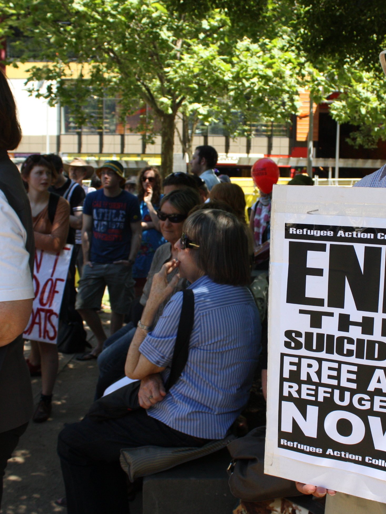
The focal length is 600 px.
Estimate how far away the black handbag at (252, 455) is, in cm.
235.5
